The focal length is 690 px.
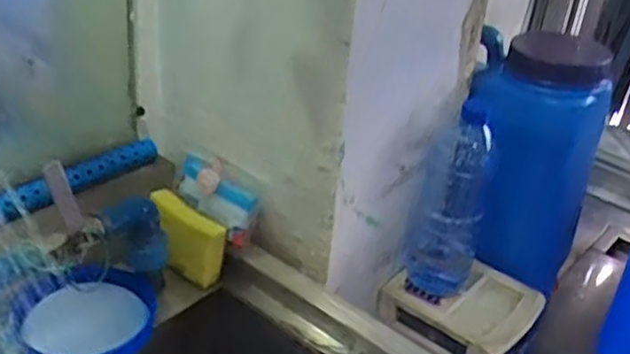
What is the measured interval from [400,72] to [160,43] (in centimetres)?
26.5

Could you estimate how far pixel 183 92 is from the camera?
30.57 inches

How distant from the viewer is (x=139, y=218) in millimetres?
668

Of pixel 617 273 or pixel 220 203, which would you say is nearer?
pixel 220 203

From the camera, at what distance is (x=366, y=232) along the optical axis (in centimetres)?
77.5

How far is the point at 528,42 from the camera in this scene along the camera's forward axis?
0.84 meters

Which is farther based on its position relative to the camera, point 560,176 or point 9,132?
point 560,176

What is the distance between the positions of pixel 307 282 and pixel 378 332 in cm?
9.3

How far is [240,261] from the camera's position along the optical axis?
0.74 m

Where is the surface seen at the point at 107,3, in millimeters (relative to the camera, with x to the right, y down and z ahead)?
(-209, -176, 707)

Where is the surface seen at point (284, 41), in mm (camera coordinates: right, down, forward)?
(-28, -125, 637)

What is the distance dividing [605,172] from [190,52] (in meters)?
1.11

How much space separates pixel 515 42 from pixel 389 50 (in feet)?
0.83

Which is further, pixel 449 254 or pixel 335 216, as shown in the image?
pixel 449 254

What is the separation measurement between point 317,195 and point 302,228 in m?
0.06

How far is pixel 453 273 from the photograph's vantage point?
89.5 centimetres

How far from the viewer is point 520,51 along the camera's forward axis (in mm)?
831

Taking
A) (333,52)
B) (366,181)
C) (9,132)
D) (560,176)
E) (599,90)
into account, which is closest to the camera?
(333,52)

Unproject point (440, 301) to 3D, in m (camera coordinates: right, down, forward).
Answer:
(0.160, 0.158, 0.872)

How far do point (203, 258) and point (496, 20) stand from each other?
3.173 feet

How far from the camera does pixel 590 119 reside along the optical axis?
868 millimetres

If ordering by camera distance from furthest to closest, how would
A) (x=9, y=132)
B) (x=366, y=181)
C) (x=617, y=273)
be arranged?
(x=617, y=273) → (x=366, y=181) → (x=9, y=132)

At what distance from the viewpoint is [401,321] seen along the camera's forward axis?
0.88 m
